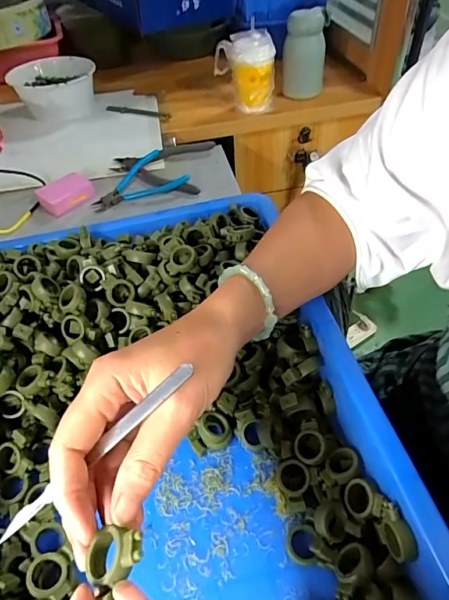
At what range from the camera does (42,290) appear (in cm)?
39.3

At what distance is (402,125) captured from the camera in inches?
11.31

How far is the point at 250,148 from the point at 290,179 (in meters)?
0.131

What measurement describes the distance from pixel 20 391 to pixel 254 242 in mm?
263

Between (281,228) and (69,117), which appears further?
(69,117)

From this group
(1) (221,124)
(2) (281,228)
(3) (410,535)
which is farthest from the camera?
(1) (221,124)

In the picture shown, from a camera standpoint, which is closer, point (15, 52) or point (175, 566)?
point (175, 566)

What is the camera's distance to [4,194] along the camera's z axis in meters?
0.701

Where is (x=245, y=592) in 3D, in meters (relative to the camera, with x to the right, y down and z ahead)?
(0.015, 0.209, 0.298)

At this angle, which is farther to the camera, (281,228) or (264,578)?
(281,228)

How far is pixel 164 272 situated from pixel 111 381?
198mm

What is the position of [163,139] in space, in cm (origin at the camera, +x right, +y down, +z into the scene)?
(-11.4, -29.8, 77.5)

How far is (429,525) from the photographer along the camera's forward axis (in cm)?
26.0

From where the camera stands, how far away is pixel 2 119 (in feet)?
2.810

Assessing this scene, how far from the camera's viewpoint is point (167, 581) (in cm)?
30.4

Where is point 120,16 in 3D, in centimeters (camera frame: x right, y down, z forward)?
(-22.9, -62.6, 92.0)

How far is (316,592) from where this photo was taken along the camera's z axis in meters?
0.292

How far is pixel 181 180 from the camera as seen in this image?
644 millimetres

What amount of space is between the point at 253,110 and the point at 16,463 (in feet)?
2.352

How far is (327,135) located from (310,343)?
2.055 ft

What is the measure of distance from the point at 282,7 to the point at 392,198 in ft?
2.656

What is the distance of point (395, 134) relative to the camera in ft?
0.958

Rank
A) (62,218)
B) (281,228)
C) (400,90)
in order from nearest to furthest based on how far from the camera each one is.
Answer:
(400,90) → (281,228) → (62,218)
